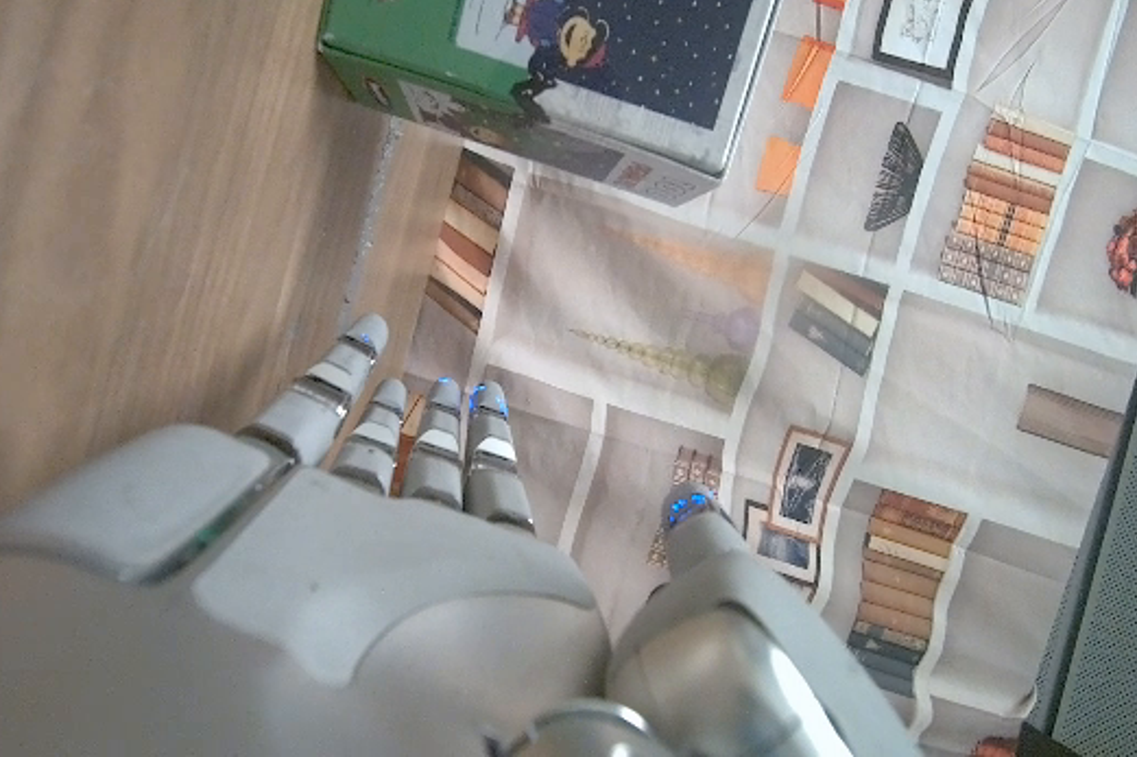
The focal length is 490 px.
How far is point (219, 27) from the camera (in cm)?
12.3
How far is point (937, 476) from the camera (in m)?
0.563
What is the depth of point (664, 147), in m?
0.173
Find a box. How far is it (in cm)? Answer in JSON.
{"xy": [585, 68], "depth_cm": 17.1}
